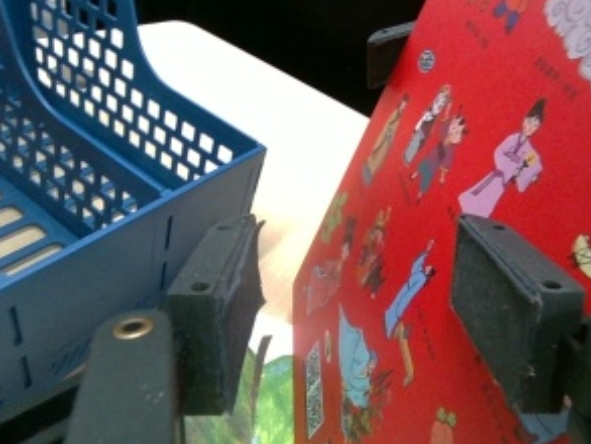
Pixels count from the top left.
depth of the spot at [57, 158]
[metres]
0.267 metres
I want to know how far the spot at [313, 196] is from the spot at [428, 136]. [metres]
0.254 metres
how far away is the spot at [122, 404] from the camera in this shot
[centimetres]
5.3 centimetres
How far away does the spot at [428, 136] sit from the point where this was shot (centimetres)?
16.1 centimetres
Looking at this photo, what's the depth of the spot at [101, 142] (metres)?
0.377 metres
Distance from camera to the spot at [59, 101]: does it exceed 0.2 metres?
Yes
